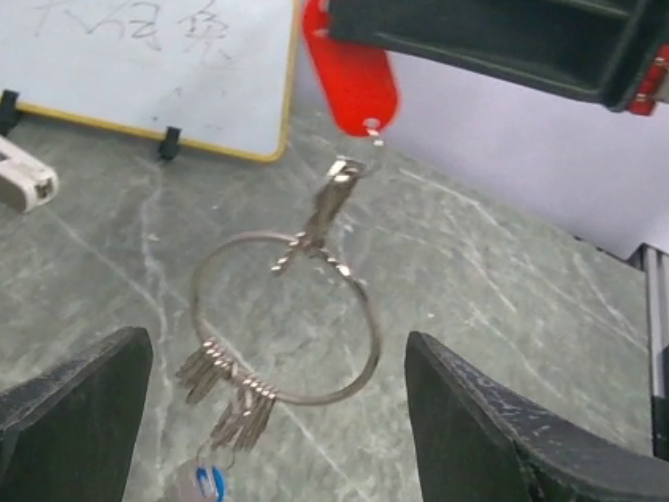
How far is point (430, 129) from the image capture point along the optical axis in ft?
2.662

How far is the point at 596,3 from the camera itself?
17.2 centimetres

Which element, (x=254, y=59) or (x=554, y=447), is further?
(x=254, y=59)

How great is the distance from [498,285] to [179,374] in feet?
1.133

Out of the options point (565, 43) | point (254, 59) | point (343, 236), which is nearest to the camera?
point (565, 43)

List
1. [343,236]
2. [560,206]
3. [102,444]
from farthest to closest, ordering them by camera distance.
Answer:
1. [560,206]
2. [343,236]
3. [102,444]

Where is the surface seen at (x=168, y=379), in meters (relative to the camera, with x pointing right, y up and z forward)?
(-0.114, -0.088, 0.418)

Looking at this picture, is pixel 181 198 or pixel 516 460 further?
pixel 181 198

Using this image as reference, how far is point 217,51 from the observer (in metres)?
0.635

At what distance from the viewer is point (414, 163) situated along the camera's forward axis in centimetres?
76.3

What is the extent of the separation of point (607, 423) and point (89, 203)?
47.8 centimetres

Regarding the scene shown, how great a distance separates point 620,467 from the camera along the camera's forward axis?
0.076 m

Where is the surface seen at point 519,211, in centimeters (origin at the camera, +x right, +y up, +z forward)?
(22.1, 4.7, 76.1)

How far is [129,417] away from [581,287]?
0.626 m

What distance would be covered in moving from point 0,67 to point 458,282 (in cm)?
47.2

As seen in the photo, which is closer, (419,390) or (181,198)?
(419,390)

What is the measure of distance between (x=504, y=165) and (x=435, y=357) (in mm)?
710

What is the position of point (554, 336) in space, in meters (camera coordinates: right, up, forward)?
(0.206, -0.081, 0.594)

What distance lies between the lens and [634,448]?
1.688 ft

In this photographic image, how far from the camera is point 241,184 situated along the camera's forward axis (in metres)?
0.617

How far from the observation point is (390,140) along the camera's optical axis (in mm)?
836

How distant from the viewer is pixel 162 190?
1.870 feet

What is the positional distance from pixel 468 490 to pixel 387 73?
130mm
